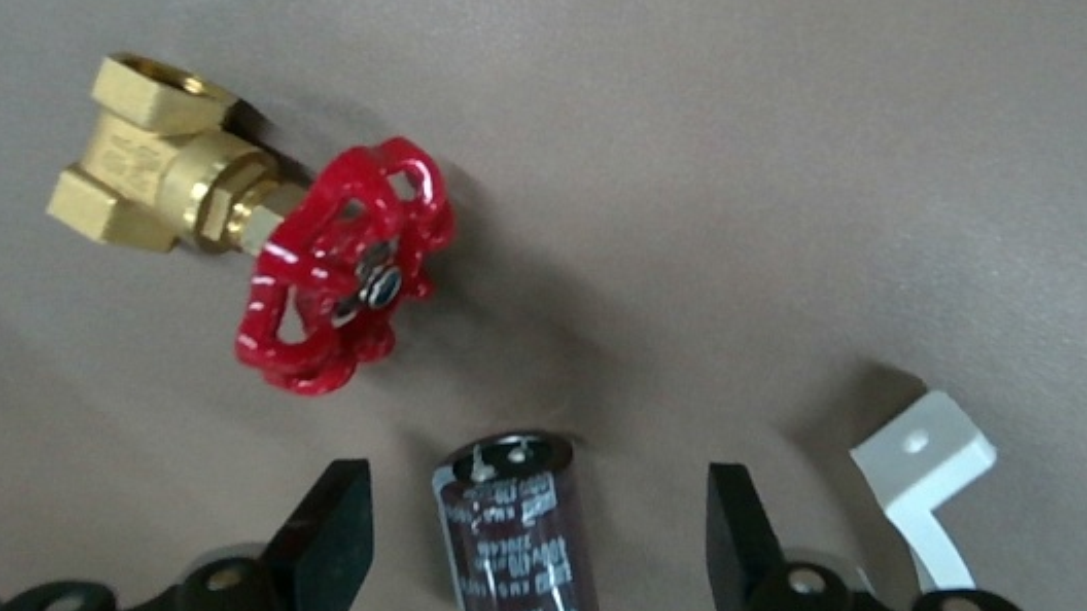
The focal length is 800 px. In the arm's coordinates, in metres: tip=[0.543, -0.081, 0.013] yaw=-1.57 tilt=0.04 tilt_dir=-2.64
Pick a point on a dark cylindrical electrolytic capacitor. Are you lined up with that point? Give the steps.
Dark cylindrical electrolytic capacitor: at (521, 560)
Going straight down, the gripper lands at: (537, 524)
Gap right in the picture ≈ -0.003 m
Gap up in the picture ≈ -0.003 m
Picture right, in the arm's axes = (cos(yaw), sin(yaw)) = (cos(-1.57), sin(-1.57)) = (0.001, -1.000)
Picture up, in the arm's axes = (-sin(yaw), cos(yaw)) = (1.000, 0.001)
Move = gap right × picture right + gap up × picture up = -0.003 × (0.001, -1.000) + (-0.003) × (1.000, 0.001) = (-0.003, 0.003) m
Target = tip + move = (0.543, -0.081) + (-0.003, 0.003) = (0.540, -0.078) m
Length of the move = √((-0.003)² + 0.003²) = 0.004 m
Lined up (within 0.02 m)? 0.004 < 0.02, so yes
